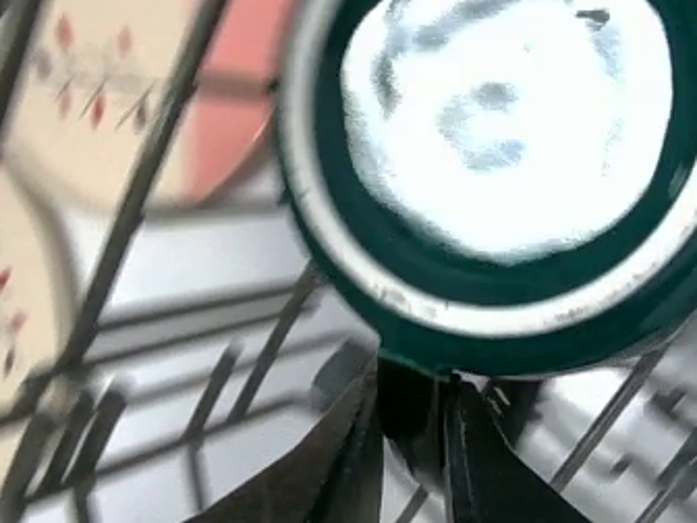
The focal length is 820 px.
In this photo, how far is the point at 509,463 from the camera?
99 mm

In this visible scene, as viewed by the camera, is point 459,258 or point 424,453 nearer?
point 459,258

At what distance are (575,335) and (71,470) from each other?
0.148 metres

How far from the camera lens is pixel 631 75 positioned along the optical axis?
108 millimetres

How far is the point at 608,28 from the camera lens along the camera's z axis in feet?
0.357

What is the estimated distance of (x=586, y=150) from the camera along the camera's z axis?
4.37 inches

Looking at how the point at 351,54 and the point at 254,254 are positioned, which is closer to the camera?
the point at 351,54

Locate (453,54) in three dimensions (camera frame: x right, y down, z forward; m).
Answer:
(0.016, -0.030, 0.121)

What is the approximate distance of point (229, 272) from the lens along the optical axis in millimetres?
362

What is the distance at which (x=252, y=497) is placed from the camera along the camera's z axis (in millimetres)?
92

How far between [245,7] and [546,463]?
21.4 cm

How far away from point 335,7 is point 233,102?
22.5 centimetres

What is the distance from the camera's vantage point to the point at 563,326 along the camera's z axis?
0.110m

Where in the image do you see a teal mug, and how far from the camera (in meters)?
(542, 94), 0.114 meters

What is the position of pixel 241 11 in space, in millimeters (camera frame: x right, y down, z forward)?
(-42, -101, 341)

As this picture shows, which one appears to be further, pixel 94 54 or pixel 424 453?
pixel 94 54

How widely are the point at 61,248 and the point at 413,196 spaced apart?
1.070ft

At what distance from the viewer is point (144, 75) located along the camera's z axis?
37.3cm
